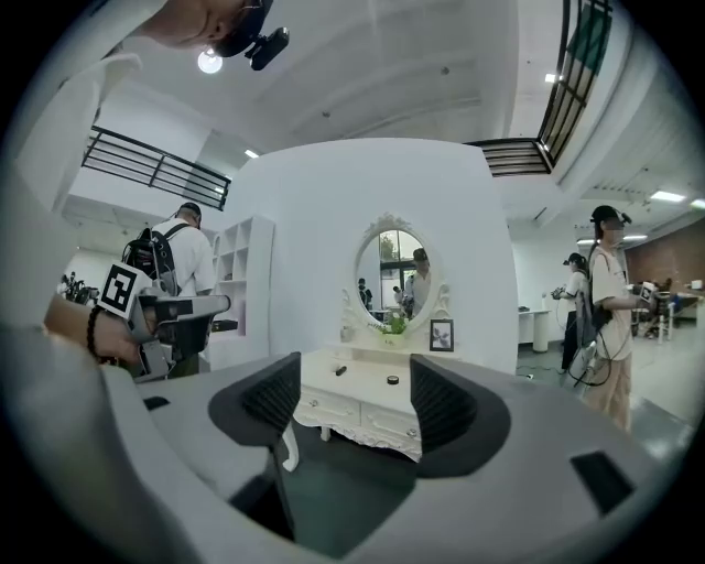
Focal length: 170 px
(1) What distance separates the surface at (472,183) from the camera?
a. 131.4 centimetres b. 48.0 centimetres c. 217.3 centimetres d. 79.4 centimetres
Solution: d. 79.4 centimetres
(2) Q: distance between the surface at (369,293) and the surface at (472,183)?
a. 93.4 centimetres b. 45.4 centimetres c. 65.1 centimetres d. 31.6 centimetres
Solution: a. 93.4 centimetres
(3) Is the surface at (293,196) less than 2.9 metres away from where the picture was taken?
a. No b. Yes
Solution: b. Yes
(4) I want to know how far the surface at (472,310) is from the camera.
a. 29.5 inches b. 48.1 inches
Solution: a. 29.5 inches
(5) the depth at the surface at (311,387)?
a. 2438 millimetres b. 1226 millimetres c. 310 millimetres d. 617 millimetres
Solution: d. 617 millimetres
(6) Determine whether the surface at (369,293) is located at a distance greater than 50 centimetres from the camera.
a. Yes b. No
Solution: a. Yes
